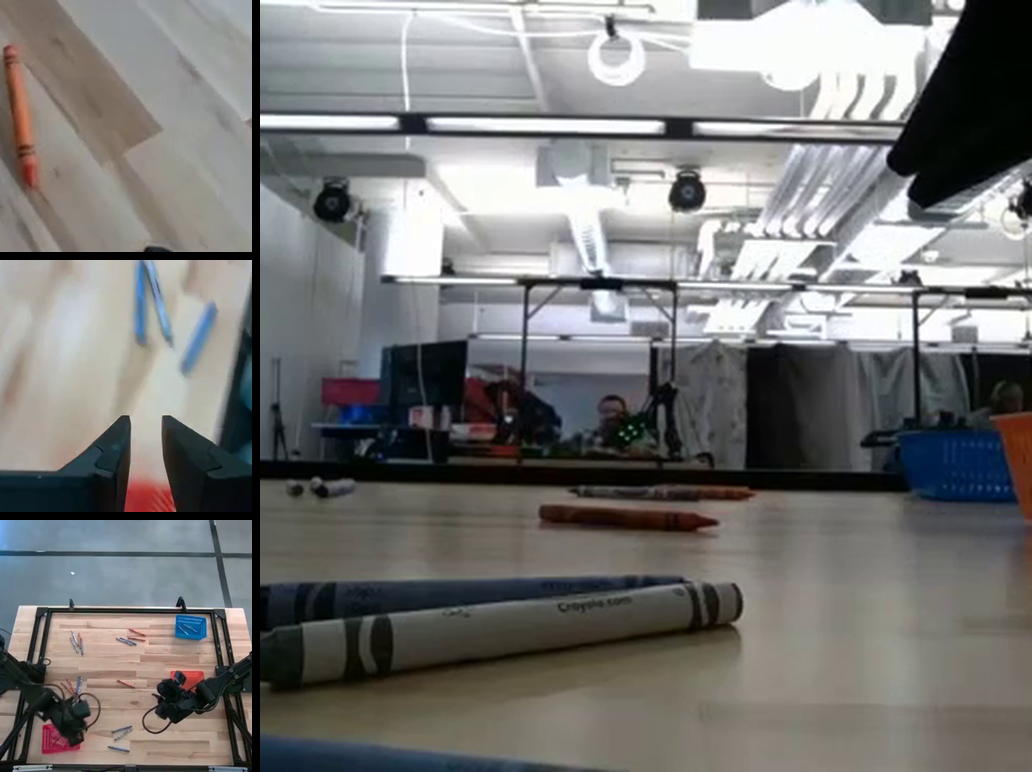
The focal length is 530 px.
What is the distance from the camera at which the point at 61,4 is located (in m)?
0.345

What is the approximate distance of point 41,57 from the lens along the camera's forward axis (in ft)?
1.048

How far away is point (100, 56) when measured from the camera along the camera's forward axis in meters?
0.328

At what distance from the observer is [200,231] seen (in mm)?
280

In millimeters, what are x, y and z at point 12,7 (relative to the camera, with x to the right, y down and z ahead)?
(-73, -76, 336)

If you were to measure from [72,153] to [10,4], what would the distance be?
0.114 metres

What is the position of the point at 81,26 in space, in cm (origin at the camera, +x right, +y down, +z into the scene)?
(-2.9, -6.2, 33.8)

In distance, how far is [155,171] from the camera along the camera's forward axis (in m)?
0.293

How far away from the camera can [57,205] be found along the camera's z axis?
271mm

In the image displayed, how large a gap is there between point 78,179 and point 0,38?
0.106 m

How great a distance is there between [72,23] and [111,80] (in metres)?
0.049

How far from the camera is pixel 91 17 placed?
343 mm

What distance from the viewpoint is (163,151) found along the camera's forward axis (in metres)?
0.300

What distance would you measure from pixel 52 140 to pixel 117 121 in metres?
0.040

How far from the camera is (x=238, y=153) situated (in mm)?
309

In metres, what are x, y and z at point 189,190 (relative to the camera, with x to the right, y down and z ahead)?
(0.032, 0.035, 0.291)
